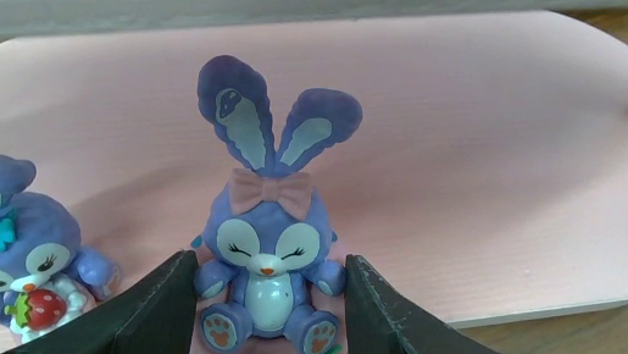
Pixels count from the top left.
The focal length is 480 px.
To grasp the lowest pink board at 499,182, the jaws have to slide right.
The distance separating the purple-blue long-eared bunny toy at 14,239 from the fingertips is seven centimetres.
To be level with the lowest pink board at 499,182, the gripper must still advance seven centimetres.
